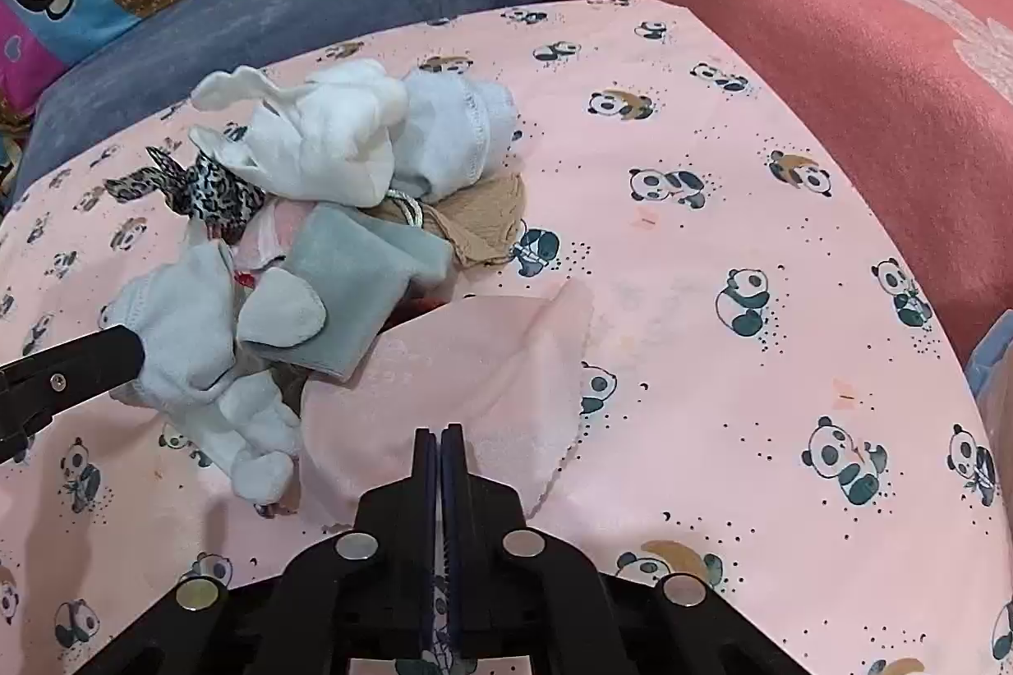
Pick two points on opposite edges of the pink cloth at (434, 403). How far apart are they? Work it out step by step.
Actual size ≈ 8.3 cm
Edge pixels: (301, 413), (579, 393)
Size in the image = sqrt((579 - 301)^2 + (413 - 393)^2) = 279 px
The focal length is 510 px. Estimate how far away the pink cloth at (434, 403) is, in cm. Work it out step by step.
Distance from the camera = focal length * actual size / size in the image = 510 * 8.3 / 279 = 15.2 cm
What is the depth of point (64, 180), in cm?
36.9
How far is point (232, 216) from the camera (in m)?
0.207
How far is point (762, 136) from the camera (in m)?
0.212
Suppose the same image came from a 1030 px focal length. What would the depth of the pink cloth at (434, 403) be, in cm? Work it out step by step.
Distance from the camera = focal length * actual size / size in the image = 1030 * 8.3 / 279 = 30.6 cm
